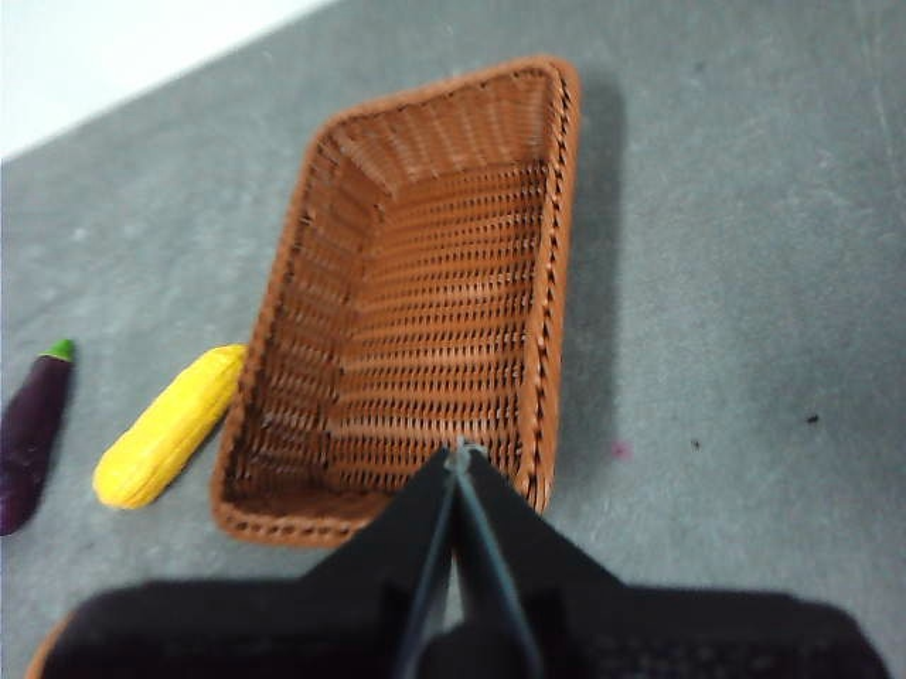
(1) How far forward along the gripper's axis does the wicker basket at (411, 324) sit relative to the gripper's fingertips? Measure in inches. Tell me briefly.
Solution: Around 10.2 inches forward.
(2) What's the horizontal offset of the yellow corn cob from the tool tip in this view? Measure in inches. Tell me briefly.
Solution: Looks like 8.2 inches to the left.
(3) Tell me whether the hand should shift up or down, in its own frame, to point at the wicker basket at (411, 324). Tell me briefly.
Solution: It's down.
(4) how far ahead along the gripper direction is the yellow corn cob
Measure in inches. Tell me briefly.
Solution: 9.7 inches ahead.
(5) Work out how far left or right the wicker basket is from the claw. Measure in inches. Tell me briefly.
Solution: Roughly 1.3 inches to the left for the wicker basket.
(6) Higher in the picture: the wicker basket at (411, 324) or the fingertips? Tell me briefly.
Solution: In the picture, the wicker basket at (411, 324) appears higher than the fingertips.
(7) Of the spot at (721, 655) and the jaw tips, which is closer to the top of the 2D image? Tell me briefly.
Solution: The jaw tips are closer to the top edge than the spot at (721, 655).
